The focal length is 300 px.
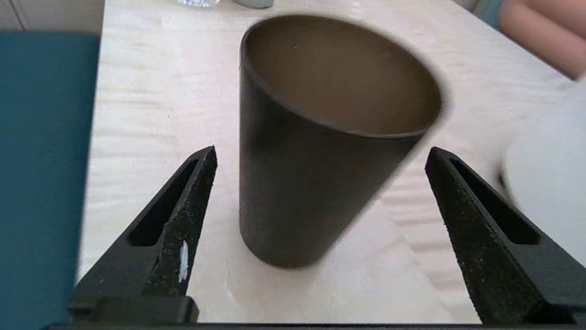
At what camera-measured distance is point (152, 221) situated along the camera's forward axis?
89 mm

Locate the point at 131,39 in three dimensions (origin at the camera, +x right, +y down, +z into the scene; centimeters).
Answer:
(-15.7, -12.9, 28.8)

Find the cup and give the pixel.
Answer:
(315, 147)

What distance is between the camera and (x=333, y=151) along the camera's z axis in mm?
98

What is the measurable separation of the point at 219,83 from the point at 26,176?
45.9 centimetres

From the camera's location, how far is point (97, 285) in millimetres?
66

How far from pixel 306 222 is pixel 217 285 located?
63 mm

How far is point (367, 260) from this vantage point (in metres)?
0.180

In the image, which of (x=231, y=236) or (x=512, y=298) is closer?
(x=512, y=298)

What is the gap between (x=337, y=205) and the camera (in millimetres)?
121

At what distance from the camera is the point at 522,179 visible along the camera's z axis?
0.764ft

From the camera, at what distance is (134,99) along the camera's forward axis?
0.233 meters

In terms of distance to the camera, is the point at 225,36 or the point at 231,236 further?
the point at 225,36

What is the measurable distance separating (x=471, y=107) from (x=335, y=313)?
288 millimetres

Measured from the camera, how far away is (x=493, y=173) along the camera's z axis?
0.859 feet

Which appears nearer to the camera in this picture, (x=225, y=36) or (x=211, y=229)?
(x=211, y=229)

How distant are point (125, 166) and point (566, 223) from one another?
0.295 m

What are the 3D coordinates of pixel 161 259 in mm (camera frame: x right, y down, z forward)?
(-33, 22, 75)
